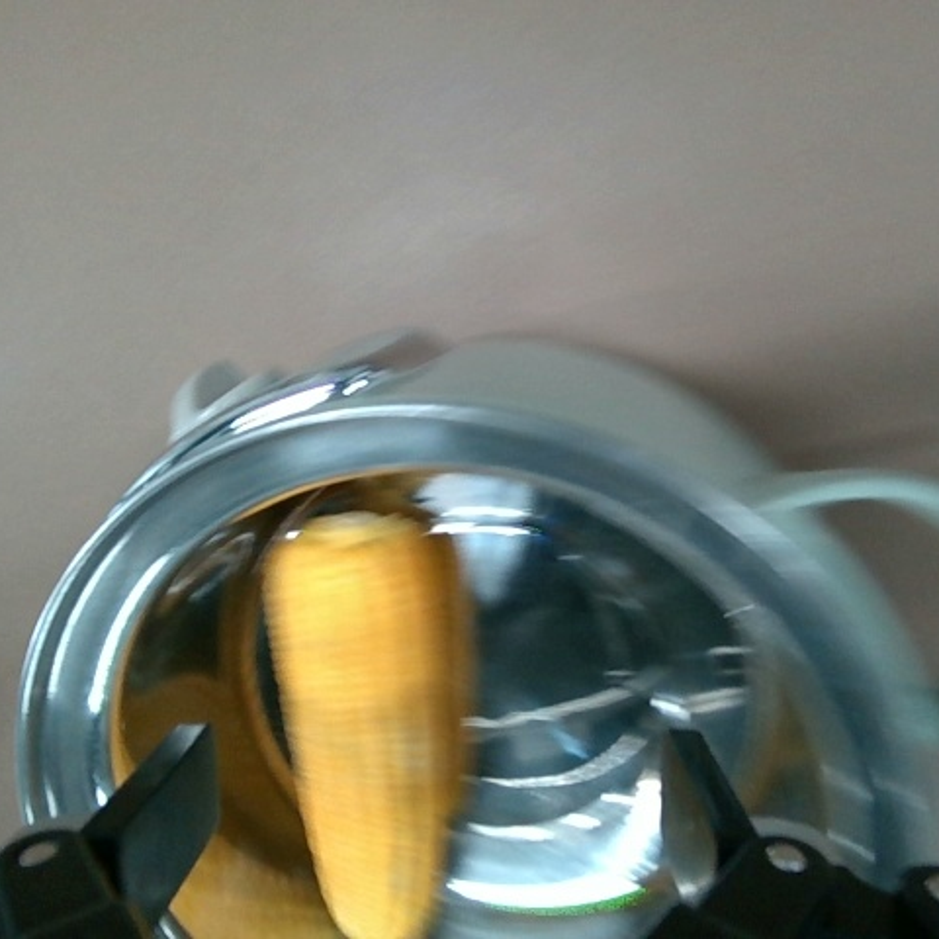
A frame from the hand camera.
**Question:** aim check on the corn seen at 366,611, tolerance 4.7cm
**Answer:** yep

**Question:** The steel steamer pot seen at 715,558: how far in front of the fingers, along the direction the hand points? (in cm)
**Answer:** 0.9cm

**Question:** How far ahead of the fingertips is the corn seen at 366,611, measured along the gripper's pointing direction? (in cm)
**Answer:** 4.4cm

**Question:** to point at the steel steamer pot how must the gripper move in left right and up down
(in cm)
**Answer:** 6.0cm to the right, then 4.0cm up

